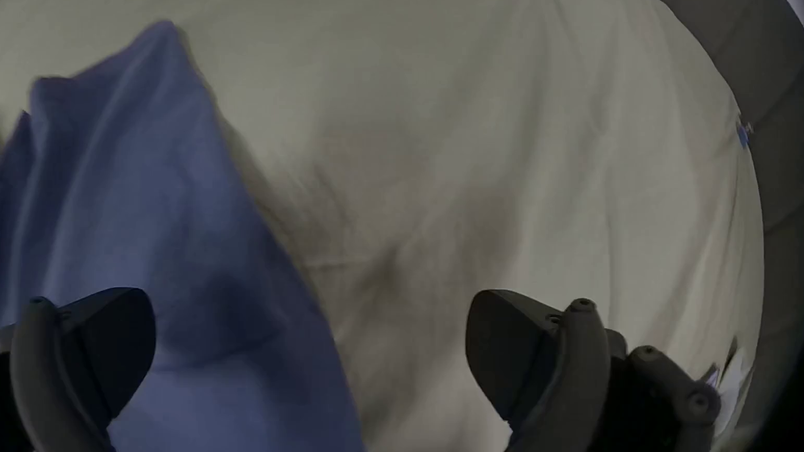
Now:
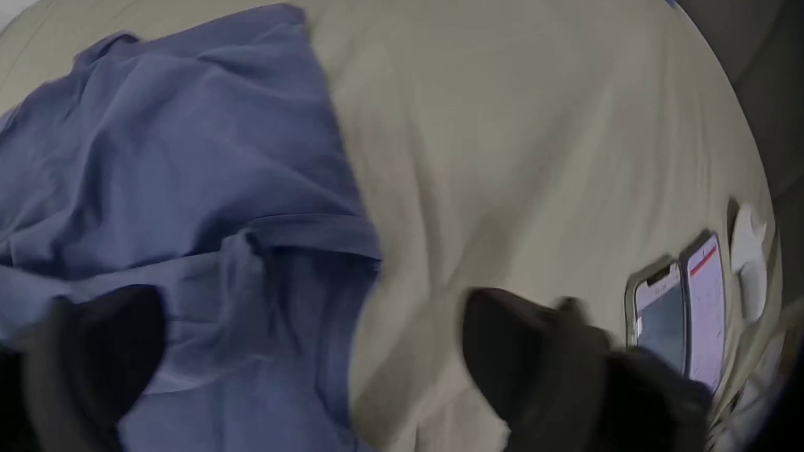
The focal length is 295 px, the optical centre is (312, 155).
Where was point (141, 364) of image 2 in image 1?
on the gripper
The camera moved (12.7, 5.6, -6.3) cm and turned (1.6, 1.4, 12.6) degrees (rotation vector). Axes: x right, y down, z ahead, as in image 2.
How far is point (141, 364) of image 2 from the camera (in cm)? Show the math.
In image 1: it moves with the camera, so can't triangulate
Estimated depth ~ 8.2 cm
